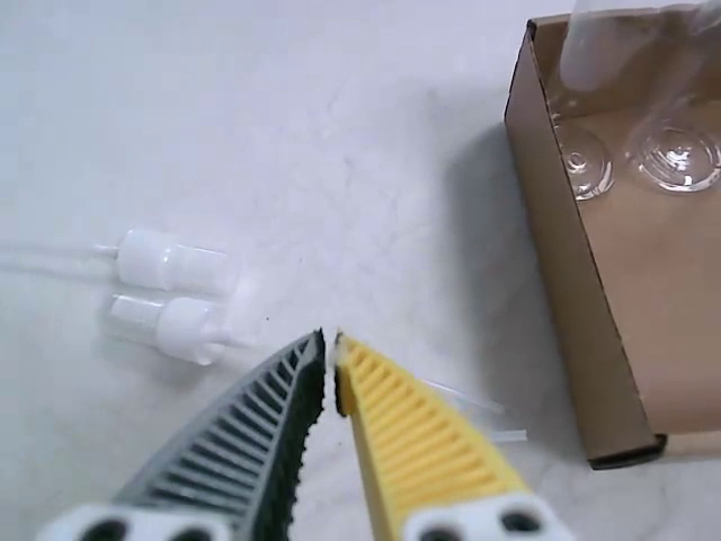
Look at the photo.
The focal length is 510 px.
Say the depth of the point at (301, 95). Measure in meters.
The point at (301, 95) sits about 0.279 meters away.
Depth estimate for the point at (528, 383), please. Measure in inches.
Looks like 8.0 inches.
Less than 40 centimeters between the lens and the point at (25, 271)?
Yes.
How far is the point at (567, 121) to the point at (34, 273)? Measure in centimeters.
It's about 26.8 centimeters.
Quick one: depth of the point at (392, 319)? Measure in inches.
Roughly 8.5 inches from the viewpoint.
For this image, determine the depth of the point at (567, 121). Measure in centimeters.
About 25.0 centimeters.
